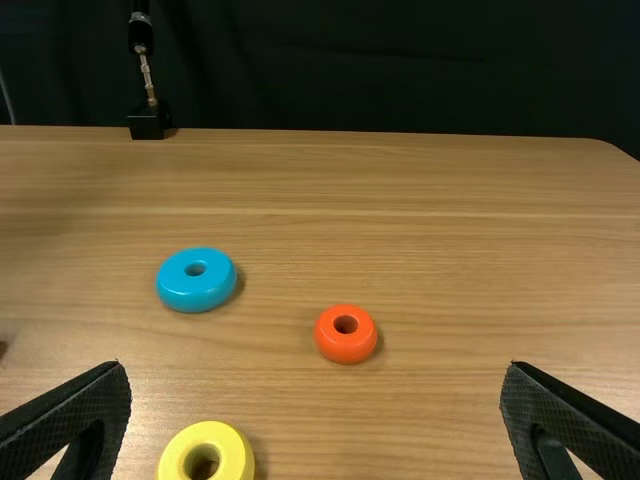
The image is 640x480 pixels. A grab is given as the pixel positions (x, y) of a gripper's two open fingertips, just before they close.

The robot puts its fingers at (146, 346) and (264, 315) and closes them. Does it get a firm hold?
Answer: No

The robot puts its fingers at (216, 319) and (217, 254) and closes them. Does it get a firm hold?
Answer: Yes

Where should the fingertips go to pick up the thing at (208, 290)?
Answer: [[144, 297], [249, 274]]

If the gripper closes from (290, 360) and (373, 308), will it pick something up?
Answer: Yes

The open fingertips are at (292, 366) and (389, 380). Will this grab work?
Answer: No

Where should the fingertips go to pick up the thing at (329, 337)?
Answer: [[299, 335], [389, 347]]

